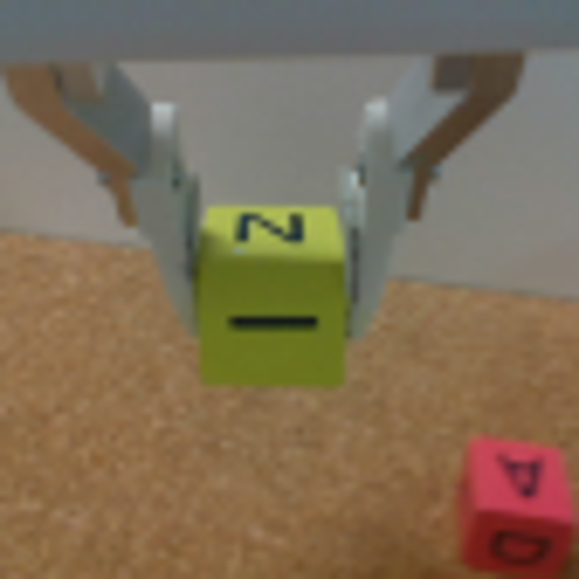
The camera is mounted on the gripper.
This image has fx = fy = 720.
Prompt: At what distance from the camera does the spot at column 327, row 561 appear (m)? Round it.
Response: The spot at column 327, row 561 sits about 0.28 m away.

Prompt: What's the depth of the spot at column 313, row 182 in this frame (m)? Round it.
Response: I'd say 0.41 m.

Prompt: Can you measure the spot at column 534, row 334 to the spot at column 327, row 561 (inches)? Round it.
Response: I get 7 in.

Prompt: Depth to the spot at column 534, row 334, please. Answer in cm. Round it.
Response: The camera is 40 cm from the spot at column 534, row 334.

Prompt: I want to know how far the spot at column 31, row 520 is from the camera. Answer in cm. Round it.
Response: That's 28 cm.

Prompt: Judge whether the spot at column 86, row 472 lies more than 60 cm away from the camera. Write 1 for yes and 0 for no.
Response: 0

